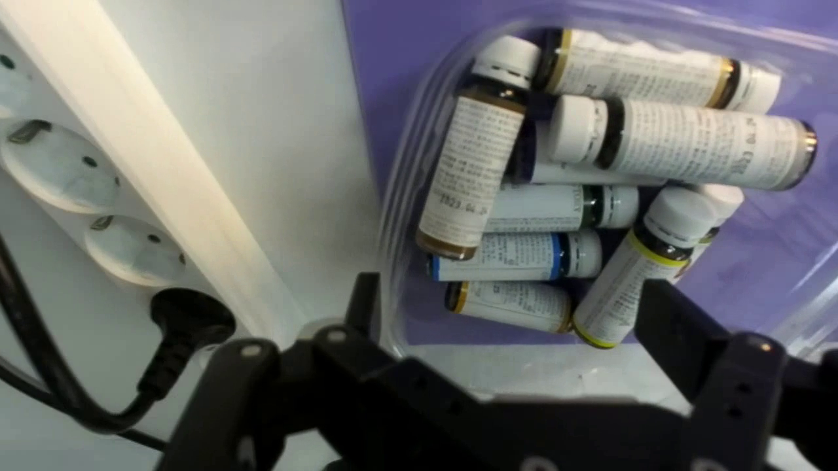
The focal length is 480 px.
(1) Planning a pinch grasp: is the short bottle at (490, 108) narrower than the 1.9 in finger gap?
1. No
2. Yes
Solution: 2
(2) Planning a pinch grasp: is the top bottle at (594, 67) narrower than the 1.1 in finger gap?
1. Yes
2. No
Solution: 1
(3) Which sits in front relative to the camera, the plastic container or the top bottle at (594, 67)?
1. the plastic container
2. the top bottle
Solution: 2
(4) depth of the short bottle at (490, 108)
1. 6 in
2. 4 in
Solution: 1
